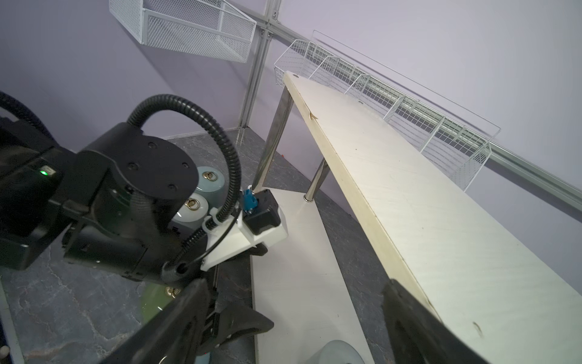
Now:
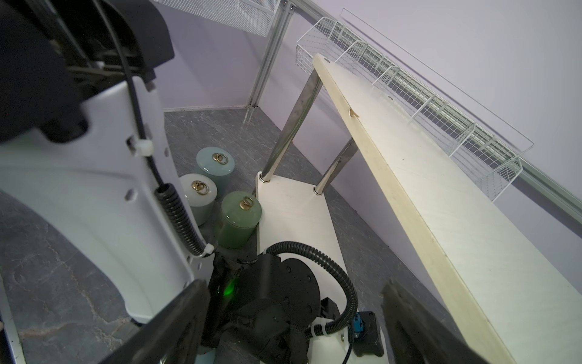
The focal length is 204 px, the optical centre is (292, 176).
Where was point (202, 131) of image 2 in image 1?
[195, 155]
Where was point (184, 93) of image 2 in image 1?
[176, 122]
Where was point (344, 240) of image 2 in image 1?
[339, 243]
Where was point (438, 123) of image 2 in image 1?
[413, 120]
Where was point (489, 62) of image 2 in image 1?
[448, 61]
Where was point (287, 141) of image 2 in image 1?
[270, 153]
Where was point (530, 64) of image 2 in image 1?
[484, 58]
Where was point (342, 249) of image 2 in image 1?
[336, 252]
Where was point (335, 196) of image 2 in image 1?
[328, 202]
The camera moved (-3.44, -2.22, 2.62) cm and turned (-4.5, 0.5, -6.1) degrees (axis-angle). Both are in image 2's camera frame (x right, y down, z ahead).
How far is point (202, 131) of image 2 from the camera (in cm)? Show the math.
Same point in image 1: (195, 155)
Lens distortion: small
Without the rotation = (195, 155) rotated by (4.5, -0.5, 6.1) degrees = (195, 128)
Shift in x = 195 - 202 = -7 px, too small to triangulate
Depth by eye ≈ 61.1 cm
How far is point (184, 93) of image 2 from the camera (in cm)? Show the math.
Same point in image 1: (176, 122)
Lens distortion: small
Without the rotation = (176, 122) rotated by (4.5, -0.5, 6.1) degrees = (178, 92)
Shift in x = 178 - 184 = -6 px, too small to triangulate
Depth by eye ≈ 63.4 cm
